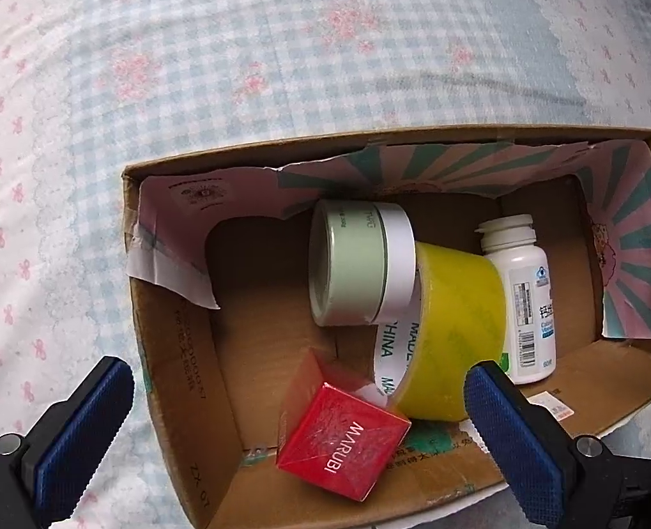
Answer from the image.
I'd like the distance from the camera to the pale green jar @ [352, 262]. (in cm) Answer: 18.5
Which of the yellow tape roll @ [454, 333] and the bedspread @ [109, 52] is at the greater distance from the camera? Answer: bedspread
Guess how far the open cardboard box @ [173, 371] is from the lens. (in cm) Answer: 16.2
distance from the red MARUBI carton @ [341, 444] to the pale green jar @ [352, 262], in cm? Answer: 8.3
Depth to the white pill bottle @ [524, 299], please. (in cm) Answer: 21.7
